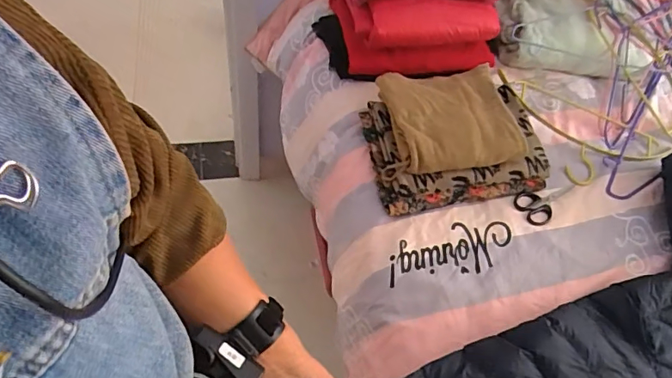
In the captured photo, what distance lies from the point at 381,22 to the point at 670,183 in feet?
1.839

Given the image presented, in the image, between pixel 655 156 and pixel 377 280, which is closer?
pixel 377 280

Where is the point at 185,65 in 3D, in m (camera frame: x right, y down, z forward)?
(-0.605, -0.495, 1.968)

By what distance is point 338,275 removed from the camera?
34.61 inches

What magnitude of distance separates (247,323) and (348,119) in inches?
20.56

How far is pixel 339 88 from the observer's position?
95.0cm

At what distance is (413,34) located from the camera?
0.866 metres

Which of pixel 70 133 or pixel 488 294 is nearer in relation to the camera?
pixel 70 133

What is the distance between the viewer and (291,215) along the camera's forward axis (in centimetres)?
155.9

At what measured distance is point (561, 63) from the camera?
3.112 ft

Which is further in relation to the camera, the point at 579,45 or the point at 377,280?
the point at 579,45

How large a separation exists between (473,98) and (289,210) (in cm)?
86.4

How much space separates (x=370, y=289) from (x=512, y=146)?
1.039 ft

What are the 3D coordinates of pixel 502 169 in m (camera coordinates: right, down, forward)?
(0.262, -0.030, 0.773)

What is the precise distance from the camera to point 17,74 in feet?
0.602

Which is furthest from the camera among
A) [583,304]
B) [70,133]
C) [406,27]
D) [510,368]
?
[406,27]

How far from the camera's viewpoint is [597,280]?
2.433 ft

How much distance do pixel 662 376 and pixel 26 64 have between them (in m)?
0.779

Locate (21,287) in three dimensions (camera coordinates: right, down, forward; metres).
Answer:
(-0.112, 0.035, 0.174)

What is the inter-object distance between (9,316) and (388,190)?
2.105 feet

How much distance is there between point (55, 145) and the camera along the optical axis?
19.3 cm

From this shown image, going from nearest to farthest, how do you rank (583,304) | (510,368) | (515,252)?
(510,368) < (583,304) < (515,252)

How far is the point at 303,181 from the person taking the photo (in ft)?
3.323
